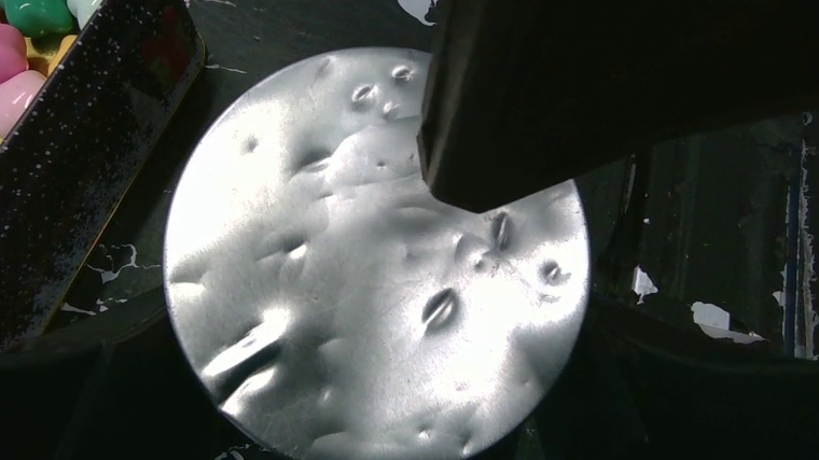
The z-distance from the camera to the round silver lid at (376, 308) is 82 mm.
